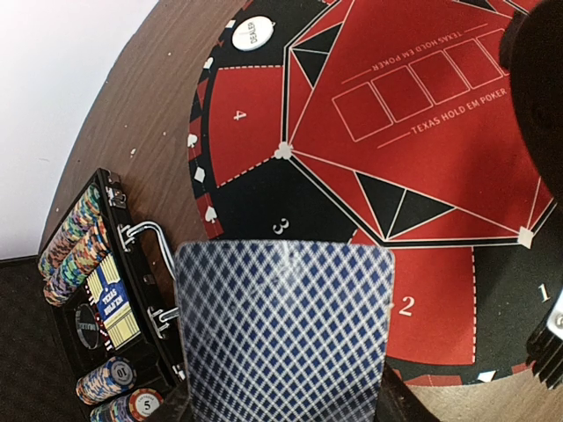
Of the point at (192, 18) and the point at (234, 123), the one in front from the camera's view is the point at (234, 123).
The distance between the camera and the point at (43, 324) comes out to 30.4 cm.
Of the point at (89, 181) and the point at (285, 146), the camera is closer to the point at (285, 146).
Straight-line distance, the point at (285, 146) to the point at (234, 123): 6.1 cm.
The segment joining the point at (89, 181) and the point at (43, 324) has a length of 22.6 cm.
